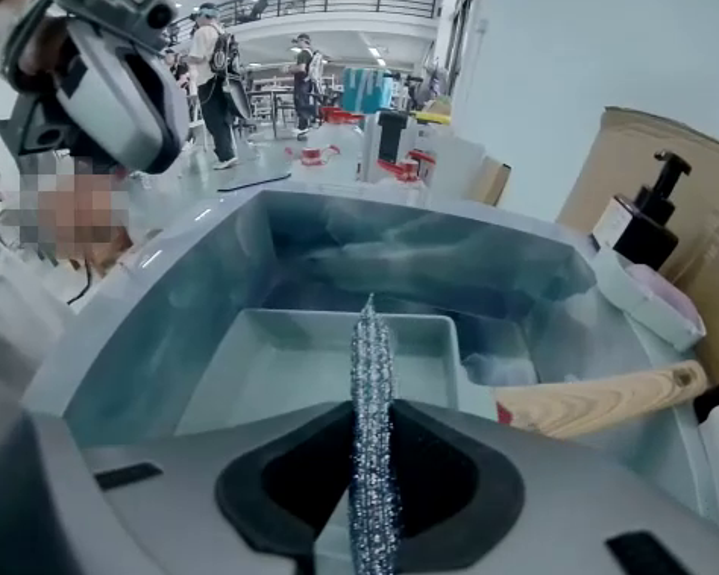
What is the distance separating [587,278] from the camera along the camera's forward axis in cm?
16.0

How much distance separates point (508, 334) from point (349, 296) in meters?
0.216

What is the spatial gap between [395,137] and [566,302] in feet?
3.393

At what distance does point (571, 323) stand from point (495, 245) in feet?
0.382

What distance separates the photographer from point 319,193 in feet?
0.698

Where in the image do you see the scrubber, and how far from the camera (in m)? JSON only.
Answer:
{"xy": [373, 427], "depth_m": 0.093}

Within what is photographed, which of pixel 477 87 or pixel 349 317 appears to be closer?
pixel 349 317

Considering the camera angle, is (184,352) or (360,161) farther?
(360,161)

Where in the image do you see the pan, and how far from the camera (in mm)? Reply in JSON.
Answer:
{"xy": [278, 358], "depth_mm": 211}

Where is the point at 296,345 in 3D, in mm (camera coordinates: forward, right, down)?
(218, -62, 56)

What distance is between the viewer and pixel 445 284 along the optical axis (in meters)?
0.258

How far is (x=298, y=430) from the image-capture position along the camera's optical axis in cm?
7.3

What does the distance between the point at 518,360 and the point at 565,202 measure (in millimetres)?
387

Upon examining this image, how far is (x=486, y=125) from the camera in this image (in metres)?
0.850

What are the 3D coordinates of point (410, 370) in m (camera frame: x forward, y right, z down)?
(0.179, 0.041, 0.069)

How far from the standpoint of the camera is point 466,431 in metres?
0.065

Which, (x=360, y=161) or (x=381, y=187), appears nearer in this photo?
(x=381, y=187)

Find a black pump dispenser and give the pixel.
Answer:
[640,222]

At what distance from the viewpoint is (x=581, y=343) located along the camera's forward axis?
157 millimetres

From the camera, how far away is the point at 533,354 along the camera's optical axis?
0.231 meters
